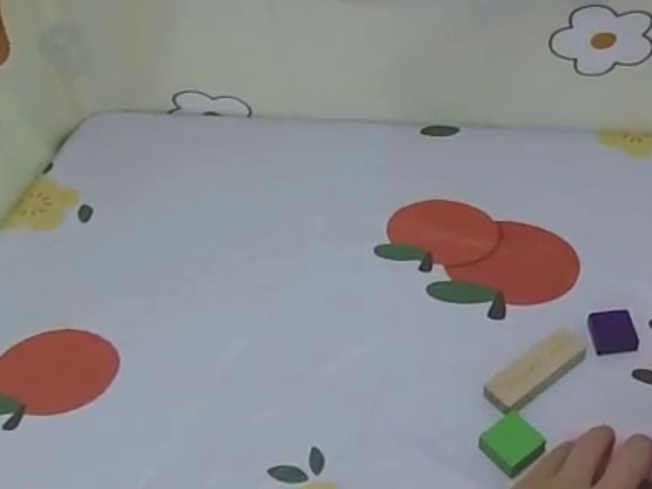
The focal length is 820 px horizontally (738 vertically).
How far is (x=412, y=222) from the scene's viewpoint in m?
0.69

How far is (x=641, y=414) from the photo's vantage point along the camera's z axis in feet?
1.72

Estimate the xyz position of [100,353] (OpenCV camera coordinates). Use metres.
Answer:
(-0.148, 0.080, 0.632)

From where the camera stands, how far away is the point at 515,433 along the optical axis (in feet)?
1.73

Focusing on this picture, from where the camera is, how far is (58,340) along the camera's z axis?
25.38 inches

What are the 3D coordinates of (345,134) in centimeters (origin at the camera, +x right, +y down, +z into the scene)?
(1.9, -11.6, 78.1)

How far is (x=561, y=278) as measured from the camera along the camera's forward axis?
62.0cm

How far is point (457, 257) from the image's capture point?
2.136ft

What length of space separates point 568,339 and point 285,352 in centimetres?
19.8

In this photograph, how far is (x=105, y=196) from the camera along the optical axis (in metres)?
0.75

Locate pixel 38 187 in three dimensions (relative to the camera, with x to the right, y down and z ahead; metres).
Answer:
(-0.236, -0.058, 0.768)

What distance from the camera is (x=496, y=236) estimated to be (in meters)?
0.66

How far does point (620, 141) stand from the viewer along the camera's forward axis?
2.392 ft
